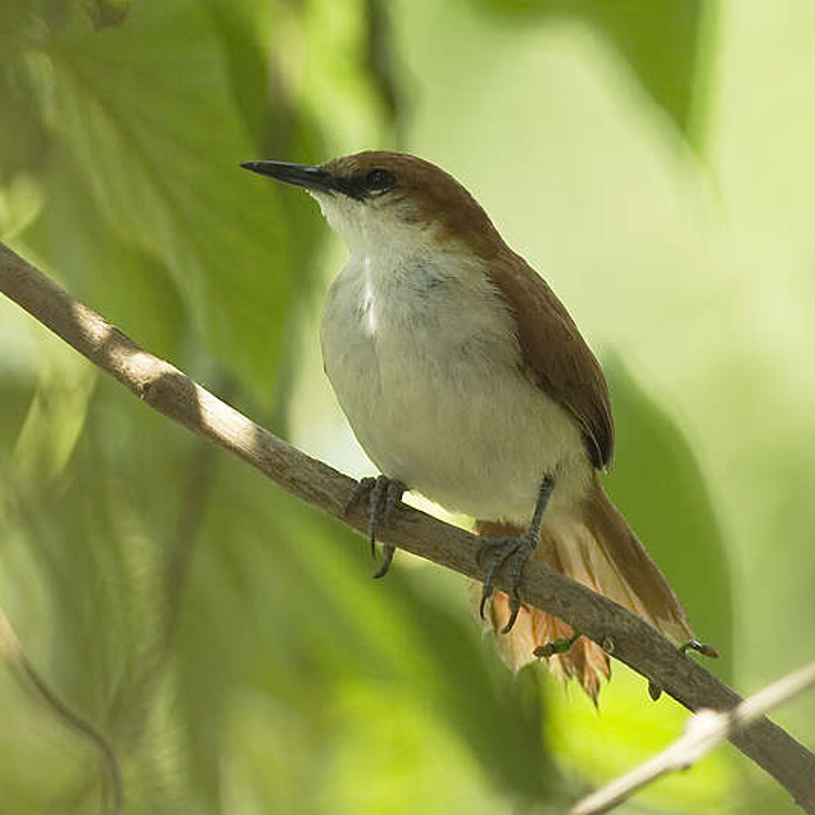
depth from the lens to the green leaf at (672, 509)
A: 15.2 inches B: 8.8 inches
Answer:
A
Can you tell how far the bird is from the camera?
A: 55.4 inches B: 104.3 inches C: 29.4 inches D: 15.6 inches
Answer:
D
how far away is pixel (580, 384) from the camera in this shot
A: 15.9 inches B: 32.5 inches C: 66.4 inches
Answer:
A
